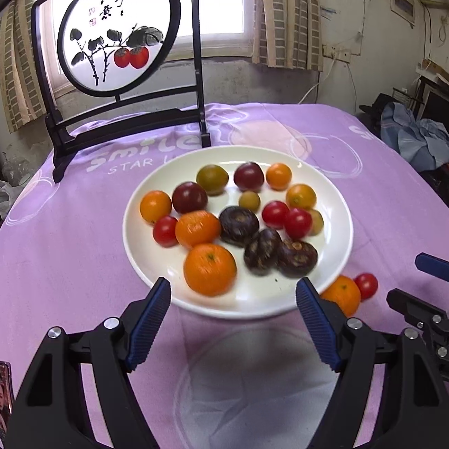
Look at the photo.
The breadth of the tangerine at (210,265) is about 4.4 cm.
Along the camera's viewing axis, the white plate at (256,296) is 18.3 cm out.
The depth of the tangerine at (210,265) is 16.5 cm.
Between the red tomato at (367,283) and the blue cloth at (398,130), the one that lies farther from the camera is the blue cloth.
